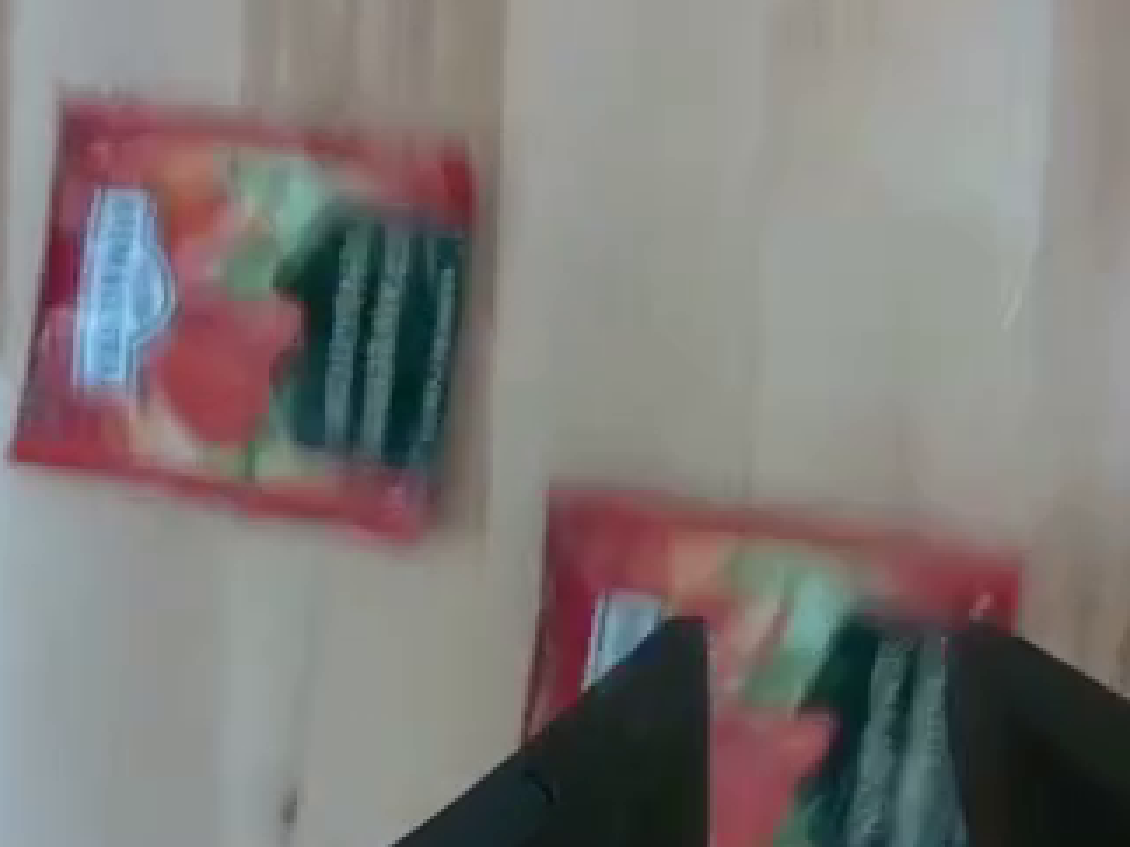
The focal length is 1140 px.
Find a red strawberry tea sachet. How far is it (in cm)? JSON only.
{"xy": [253, 274], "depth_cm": 19.0}
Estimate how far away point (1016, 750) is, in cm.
8.6
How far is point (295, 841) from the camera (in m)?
0.20
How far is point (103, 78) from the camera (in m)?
0.20
